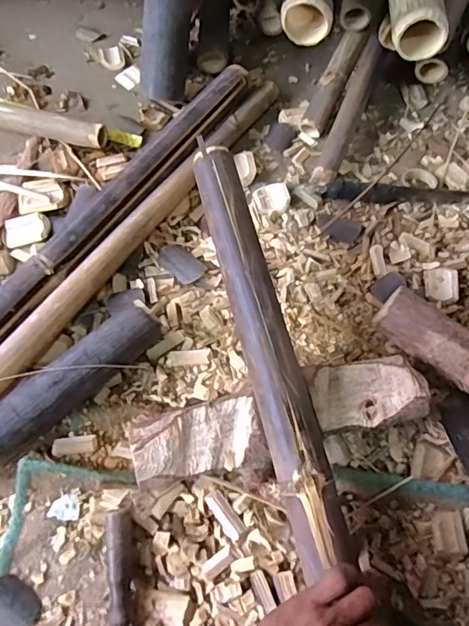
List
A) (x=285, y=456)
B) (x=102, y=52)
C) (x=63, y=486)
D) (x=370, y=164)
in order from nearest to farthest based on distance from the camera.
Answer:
(x=285, y=456) → (x=63, y=486) → (x=370, y=164) → (x=102, y=52)

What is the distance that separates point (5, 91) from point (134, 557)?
0.736m

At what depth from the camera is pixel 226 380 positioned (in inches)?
24.58

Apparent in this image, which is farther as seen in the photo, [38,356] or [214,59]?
[214,59]

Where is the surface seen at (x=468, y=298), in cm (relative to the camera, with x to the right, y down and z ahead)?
(31.7, -2.0, 65.3)

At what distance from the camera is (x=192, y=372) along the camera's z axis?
628 millimetres

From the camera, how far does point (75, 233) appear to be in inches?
25.13

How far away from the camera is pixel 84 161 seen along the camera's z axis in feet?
2.488

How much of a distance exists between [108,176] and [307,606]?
0.603 metres

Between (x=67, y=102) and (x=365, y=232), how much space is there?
54.4 cm

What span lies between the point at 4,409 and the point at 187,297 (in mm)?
245

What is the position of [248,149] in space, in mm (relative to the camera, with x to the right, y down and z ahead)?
(22, -264, 767)

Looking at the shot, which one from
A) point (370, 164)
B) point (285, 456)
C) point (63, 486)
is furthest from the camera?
point (370, 164)

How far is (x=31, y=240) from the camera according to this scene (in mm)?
691

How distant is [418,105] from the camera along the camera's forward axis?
0.800 meters

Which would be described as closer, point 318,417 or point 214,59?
point 318,417

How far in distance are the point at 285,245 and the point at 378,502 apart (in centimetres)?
34.6

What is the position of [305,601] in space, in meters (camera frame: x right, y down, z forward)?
(0.056, 0.221, 0.406)

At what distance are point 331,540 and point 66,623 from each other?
27.3 centimetres

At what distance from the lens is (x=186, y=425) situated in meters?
0.543

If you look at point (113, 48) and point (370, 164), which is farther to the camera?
point (113, 48)

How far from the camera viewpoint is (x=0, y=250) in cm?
68.8

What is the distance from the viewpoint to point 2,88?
2.679 ft
